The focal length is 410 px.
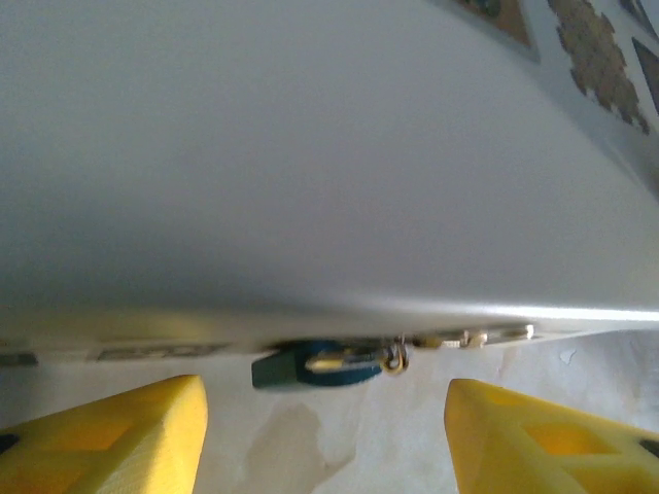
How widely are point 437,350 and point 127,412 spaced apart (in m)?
0.12

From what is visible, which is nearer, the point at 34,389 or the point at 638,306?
the point at 638,306

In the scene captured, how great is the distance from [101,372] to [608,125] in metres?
0.13

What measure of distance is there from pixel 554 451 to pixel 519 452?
0.02 meters

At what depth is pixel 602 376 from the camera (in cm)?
21.3

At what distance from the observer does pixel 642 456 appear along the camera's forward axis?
0.06 meters

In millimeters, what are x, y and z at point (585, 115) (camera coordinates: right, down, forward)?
(53, -27, 81)

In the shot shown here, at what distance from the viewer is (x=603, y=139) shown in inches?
3.24

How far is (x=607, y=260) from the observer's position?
67 millimetres

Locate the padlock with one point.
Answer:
[314,368]

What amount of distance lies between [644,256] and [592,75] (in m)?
0.04

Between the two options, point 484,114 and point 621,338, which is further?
point 621,338

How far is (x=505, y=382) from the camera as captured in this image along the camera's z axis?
0.17m

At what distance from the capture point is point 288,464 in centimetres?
11.3

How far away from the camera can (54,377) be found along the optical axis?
0.300ft

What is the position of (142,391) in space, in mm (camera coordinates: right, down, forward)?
(-36, 29, 81)

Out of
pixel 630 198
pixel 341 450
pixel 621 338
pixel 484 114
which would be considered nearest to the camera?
pixel 484 114

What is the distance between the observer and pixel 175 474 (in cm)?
7.7
